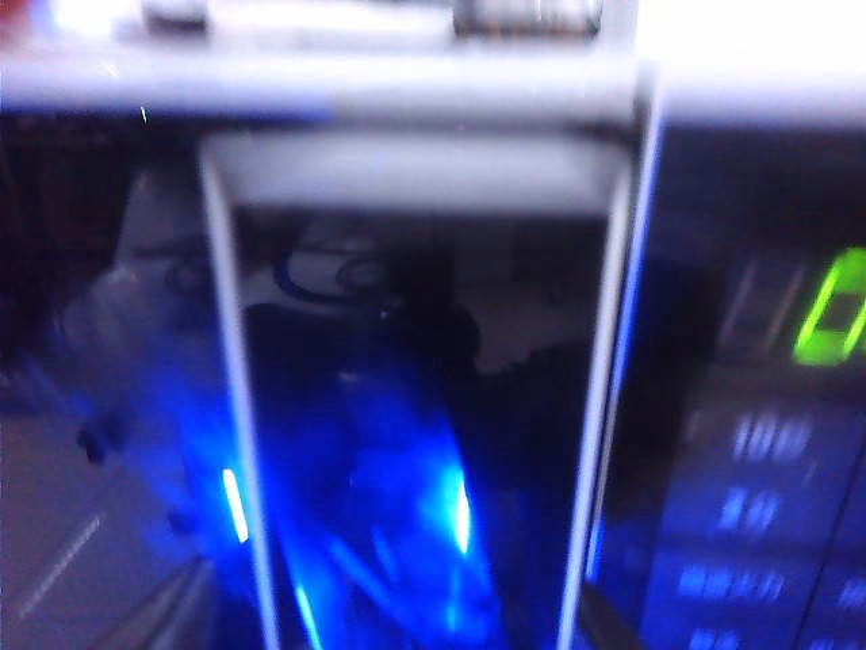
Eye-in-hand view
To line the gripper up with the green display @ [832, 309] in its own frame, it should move 6.3 cm to the right and 3.9 cm up.
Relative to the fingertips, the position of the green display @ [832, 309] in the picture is higher.
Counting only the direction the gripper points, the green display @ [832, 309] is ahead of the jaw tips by 1.3 cm.
